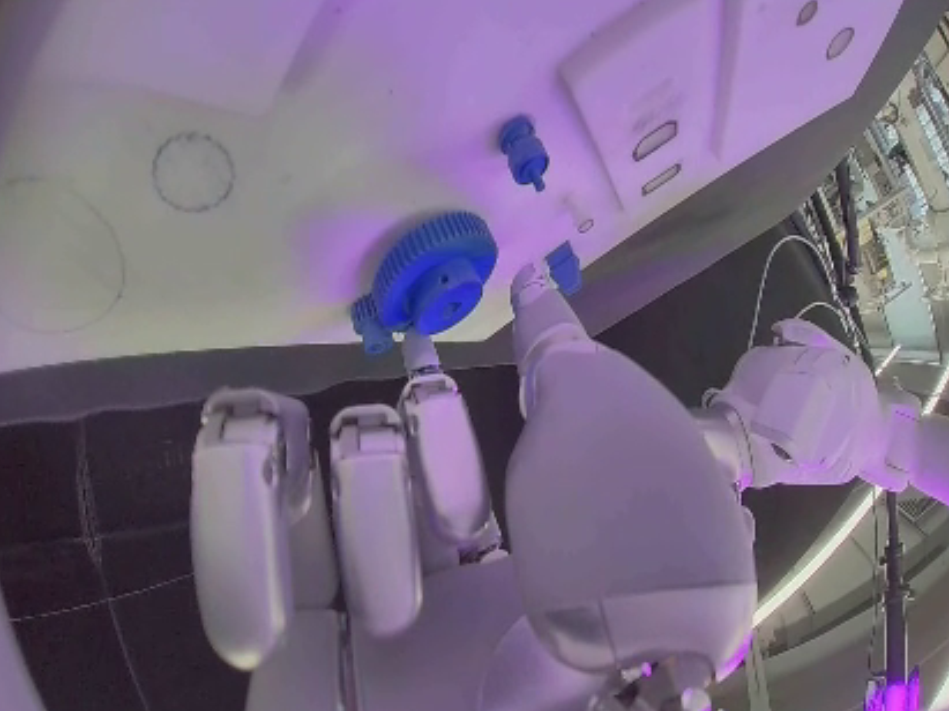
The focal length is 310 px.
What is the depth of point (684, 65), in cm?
8.3
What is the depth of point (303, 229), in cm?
9.1
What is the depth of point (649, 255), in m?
0.304
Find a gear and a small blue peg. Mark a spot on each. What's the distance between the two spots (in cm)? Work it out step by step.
Gear: at (430, 275), depth ≈ 12.7 cm
Small blue peg: at (522, 153), depth ≈ 9.6 cm
Gap in the image plane ≈ 4.7 cm
Depth gap = 12.7 - 9.6 = 3.1 cm
Distance = sqrt(gap in the image plane^2 + depth gap^2) = sqrt(4.7^2 + 3.1^2) = 5.6 cm
